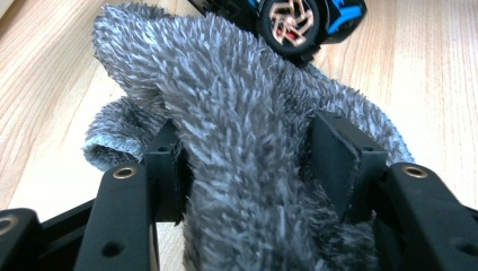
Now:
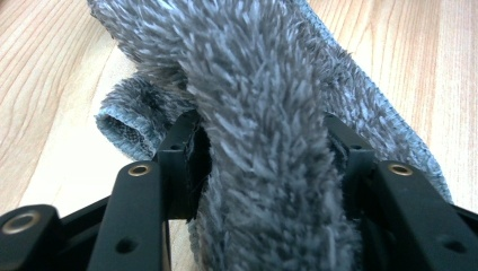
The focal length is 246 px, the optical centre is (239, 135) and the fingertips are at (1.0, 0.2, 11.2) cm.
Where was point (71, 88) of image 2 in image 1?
[43, 137]
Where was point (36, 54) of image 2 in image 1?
[13, 106]
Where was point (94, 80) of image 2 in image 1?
[63, 129]
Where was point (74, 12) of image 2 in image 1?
[50, 64]
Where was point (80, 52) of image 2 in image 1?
[53, 102]
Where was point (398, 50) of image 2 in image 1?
[354, 82]
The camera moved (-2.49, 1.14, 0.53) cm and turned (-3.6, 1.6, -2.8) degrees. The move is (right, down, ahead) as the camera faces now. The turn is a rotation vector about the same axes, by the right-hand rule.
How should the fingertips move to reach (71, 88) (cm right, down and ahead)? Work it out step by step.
Same point in image 1: (43, 137)
Lens distortion: small
Without the rotation = (43, 137) rotated by (3.6, -1.6, 2.8) degrees = (31, 111)
Shift in x = 31 - 71 = -40 px
Pixels from centre = 31 - 239 = -208 px
Depth = (focal length × move right - pixels from centre × move ahead) / shift = (246 × (-2.49) - (-208) × 0.53) / (-40) = (-612.54 - (-110.24)) / (-40) = -502.3 / (-40) = 12.6 cm
Right of the camera = (x - centre x) × depth / focal length = (71 - 239) × 12.6 / 246 = -8.6 cm
Down from the camera = (y - centre y) × depth / focal length = (88 - 135) × 12.6 / 246 = -2.4 cm
From the fingertips = (right, down, depth) - fingertips = (-8.6, -2.4, 12.6) - (1.0, 0.2, 11.2) = (-9.6, -2.6, 1.4) cm
Between the fingers? no
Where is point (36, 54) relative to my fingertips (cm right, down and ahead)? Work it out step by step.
Same point in image 1: (13, 106)
Lens distortion: small
Without the rotation = (13, 106) rotated by (3.6, -1.6, 2.8) degrees = (0, 78)
Shift in x = 0 - 36 = -36 px
Pixels from centre = 0 - 239 = -239 px
Depth = (focal length × move right - pixels from centre × move ahead) / shift = (246 × (-2.49) - (-239) × 0.53) / (-36) = (-612.54 - (-126.67)) / (-36) = -485.87 / (-36) = 13.5 cm
Right of the camera ≈ -11.3 cm
Down from the camera ≈ -4.5 cm
From the fingertips = (right, down, depth) - fingertips = (-11.3, -4.5, 13.5) - (1.0, 0.2, 11.2) = (-12.3, -4.7, 2.3) cm
Between the fingers? no
